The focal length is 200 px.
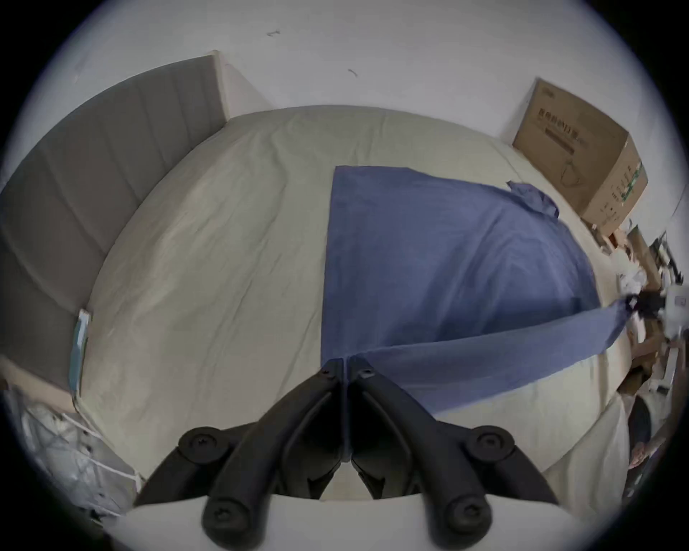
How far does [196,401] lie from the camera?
5.78 inches

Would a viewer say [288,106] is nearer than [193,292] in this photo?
No

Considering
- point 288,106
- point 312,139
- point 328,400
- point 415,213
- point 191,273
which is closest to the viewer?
point 328,400

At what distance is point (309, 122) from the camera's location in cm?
52.7

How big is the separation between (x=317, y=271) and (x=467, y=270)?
0.635 feet

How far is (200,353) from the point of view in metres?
0.174

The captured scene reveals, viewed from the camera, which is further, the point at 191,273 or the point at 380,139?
the point at 380,139

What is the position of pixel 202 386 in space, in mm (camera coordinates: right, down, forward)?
(-146, 113, 156)

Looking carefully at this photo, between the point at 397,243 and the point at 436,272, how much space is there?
63 millimetres

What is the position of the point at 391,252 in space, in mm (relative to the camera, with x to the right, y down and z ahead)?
(59, -30, 251)

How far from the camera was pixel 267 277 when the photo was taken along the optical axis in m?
0.227

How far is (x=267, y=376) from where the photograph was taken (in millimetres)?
169

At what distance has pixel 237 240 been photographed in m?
0.256

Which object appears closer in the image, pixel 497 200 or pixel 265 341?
pixel 265 341

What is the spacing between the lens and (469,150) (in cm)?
49.1

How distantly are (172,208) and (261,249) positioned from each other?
27.3cm

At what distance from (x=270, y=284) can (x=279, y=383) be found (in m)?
0.108

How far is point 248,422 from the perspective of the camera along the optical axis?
14.3 centimetres

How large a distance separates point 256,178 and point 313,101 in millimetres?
674

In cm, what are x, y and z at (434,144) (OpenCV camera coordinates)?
(25.6, -37.7, 46.9)

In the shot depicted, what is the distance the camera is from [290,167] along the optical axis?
1.170 ft

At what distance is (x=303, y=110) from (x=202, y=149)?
0.421 meters

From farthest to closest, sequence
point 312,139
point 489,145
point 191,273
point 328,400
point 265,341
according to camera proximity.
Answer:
point 489,145 → point 312,139 → point 191,273 → point 265,341 → point 328,400
